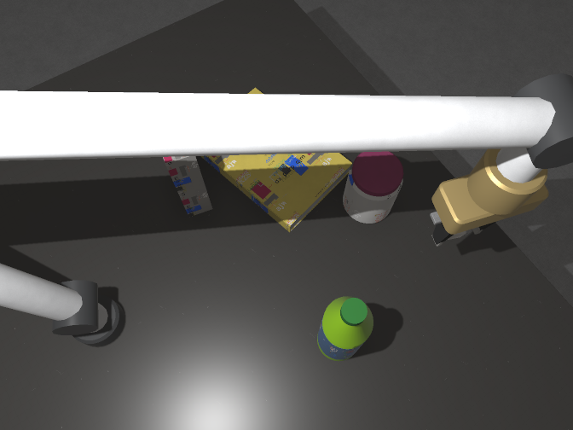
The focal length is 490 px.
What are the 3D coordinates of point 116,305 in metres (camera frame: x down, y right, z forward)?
(0.129, -0.243, 0.717)

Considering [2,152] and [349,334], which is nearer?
[2,152]

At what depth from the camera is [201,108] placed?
30.7 centimetres

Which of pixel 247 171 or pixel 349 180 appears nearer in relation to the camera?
pixel 349 180

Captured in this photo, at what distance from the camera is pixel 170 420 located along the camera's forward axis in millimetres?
683

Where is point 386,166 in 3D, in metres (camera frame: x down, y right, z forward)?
(-0.072, 0.149, 0.717)

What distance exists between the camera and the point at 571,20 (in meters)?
2.127

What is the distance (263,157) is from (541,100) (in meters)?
0.508

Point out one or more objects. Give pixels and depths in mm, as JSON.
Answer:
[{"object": "bottle", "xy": [344, 328], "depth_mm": 574}, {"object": "jar", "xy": [373, 186], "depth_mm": 704}]

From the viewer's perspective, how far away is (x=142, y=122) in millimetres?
297

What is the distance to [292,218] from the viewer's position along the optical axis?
0.777 m

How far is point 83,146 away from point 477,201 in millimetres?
373

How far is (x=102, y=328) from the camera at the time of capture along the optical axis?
0.700m

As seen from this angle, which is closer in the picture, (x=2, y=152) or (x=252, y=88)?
(x=2, y=152)

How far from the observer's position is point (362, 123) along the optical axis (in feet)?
1.086

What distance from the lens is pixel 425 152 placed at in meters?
0.858

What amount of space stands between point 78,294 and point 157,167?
0.282m

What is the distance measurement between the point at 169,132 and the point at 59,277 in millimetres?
558
